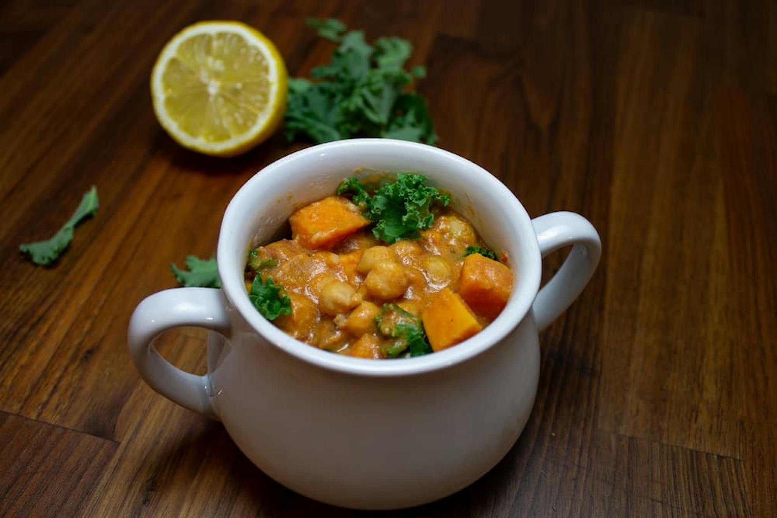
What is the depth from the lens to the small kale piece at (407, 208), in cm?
47.5
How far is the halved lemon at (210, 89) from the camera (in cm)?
60.3
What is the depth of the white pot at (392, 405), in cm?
43.8
